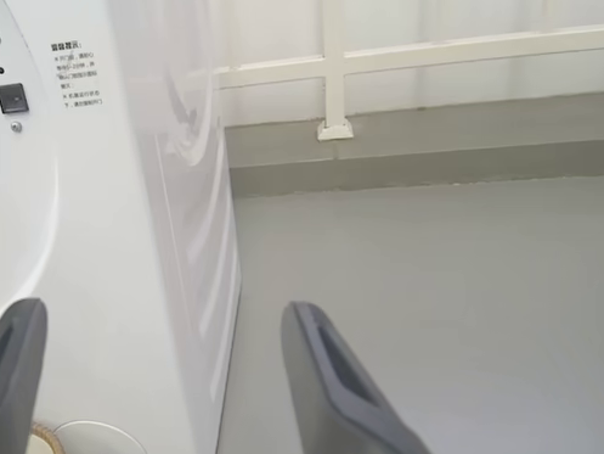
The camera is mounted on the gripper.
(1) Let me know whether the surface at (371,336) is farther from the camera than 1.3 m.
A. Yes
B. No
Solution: B. No
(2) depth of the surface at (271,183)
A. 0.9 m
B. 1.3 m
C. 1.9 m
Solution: B. 1.3 m
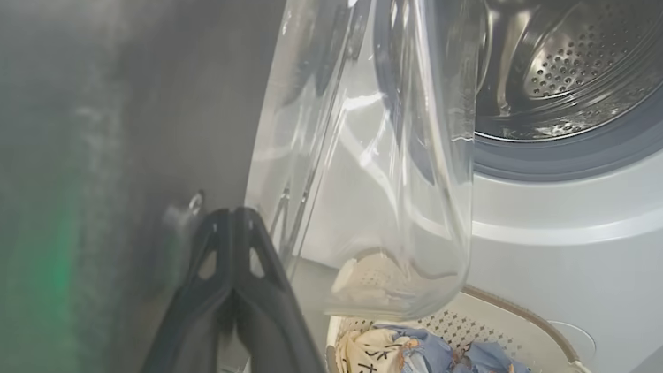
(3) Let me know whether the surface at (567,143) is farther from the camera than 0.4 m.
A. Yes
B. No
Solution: A. Yes
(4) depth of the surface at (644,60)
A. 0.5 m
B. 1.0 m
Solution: A. 0.5 m
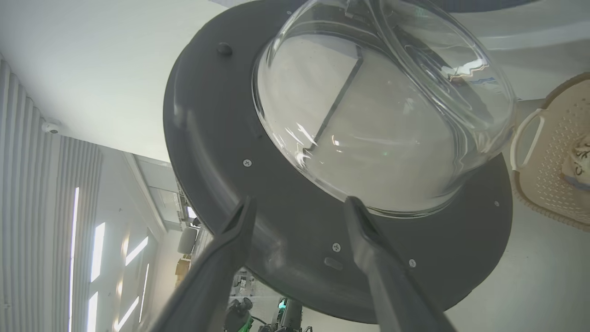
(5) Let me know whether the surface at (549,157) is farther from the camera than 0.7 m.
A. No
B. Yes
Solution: A. No
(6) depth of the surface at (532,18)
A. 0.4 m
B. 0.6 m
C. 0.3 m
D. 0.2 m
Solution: C. 0.3 m
